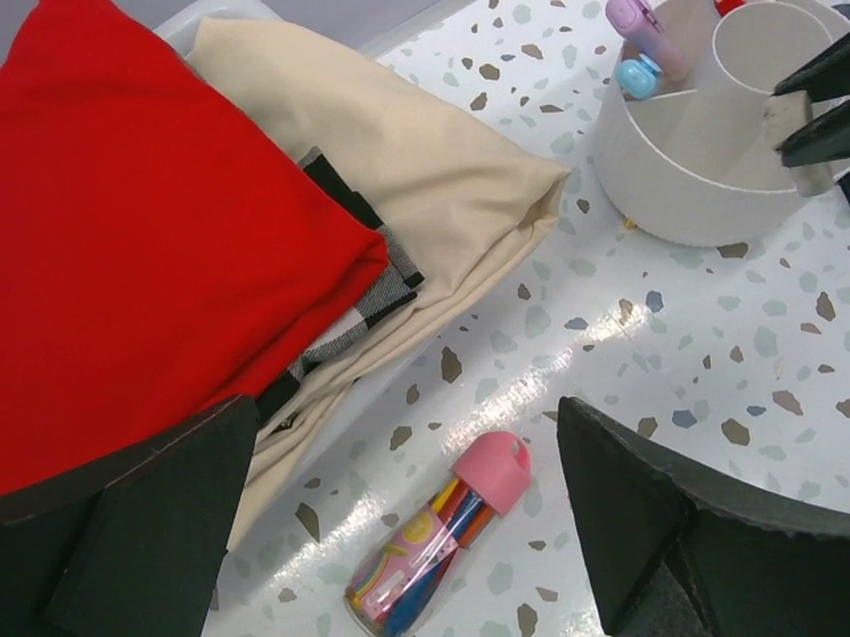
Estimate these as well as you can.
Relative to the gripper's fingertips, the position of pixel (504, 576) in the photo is lower.
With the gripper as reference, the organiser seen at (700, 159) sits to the right.
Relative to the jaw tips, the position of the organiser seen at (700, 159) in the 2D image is higher.
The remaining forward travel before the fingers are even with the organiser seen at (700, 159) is 20 centimetres.
